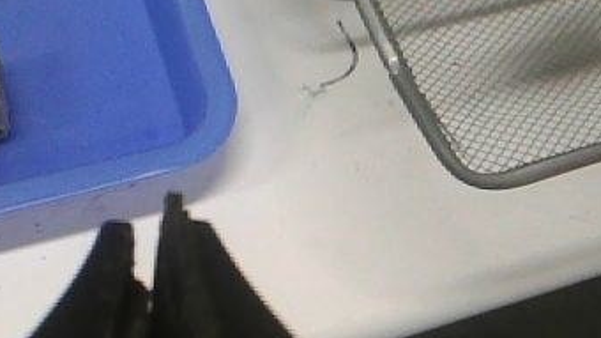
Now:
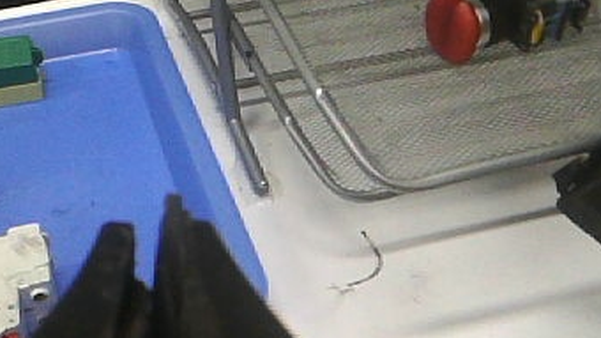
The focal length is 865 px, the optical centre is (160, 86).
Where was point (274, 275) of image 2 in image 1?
[243, 76]
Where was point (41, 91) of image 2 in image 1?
out of view
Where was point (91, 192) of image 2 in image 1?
out of view
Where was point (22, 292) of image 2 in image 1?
out of view
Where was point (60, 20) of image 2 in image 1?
out of view
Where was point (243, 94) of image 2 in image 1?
out of view
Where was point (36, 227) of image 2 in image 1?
out of view
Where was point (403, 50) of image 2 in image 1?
out of view
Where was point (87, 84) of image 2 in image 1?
out of view
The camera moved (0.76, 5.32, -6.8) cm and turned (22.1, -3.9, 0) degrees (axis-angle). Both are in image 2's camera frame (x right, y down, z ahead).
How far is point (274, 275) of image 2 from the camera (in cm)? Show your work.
In image 1: (243, 76)
Lens distortion: small
Without the rotation = (243, 76) rotated by (-22.1, 3.9, 0) degrees = (312, 427)
Parallax in y = 427 - 275 = 152 px
Pixels from centre = 427 - 86 = 341 px
Depth = (focal length * move down - pixels from centre * move ahead) / parallax = (865 * 5.32 - 341 * (-6.8)) / 152 = (4601.8 - (-2318.8)) / 152 = 6920.6 / 152 = 45.5 cm
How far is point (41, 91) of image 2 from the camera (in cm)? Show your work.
In image 1: out of view, so can't triangulate
Estimated depth ~ 60.3 cm
